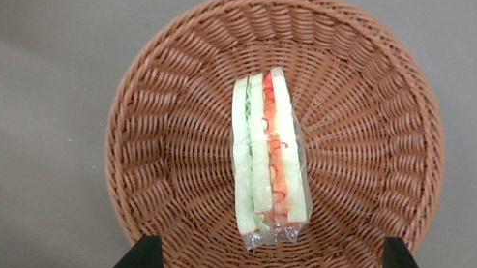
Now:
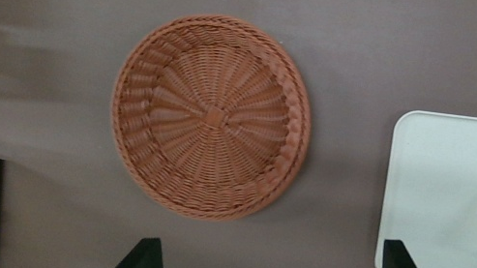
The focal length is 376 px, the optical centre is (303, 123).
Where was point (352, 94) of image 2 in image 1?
out of view
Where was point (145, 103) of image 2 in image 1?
[171, 97]
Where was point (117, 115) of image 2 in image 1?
[125, 105]
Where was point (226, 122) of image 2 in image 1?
hidden
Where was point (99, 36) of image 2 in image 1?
out of view
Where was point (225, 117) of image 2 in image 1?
hidden
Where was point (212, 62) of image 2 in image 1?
[298, 69]
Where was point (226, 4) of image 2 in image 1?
out of view
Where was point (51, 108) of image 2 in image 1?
[6, 55]
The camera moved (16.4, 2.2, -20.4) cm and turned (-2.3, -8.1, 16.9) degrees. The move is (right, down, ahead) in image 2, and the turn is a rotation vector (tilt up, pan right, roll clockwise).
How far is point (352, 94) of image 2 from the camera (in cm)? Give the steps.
Same point in image 1: out of view, so can't triangulate
Estimated depth ~ 55.7 cm
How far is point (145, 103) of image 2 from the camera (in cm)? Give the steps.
Same point in image 1: (171, 97)
Lens distortion: small
With the camera's turn undone = (171, 97) rotated by (2.3, 8.1, -16.9) degrees = (223, 114)
Parallax in x = 223 - 145 = 78 px
Pixels from centre = 223 - 303 = -80 px
Depth = (focal length * move right - pixels from centre * move ahead) / parallax = (376 * 16.4 - (-80) * (-20.4)) / 78 = (6166.4 - 1632) / 78 = 4534.4 / 78 = 58.1 cm
